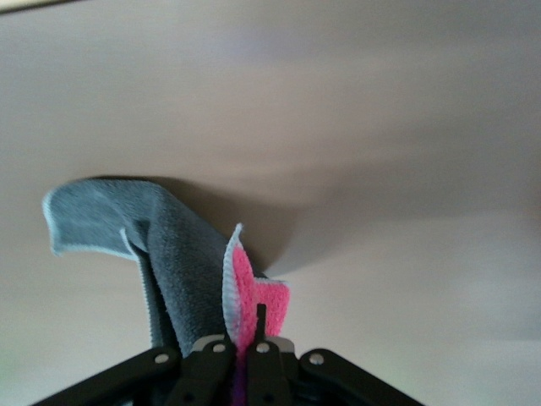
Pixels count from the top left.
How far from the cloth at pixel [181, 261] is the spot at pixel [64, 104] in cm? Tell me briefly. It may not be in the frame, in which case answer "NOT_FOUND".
About 12.5cm.
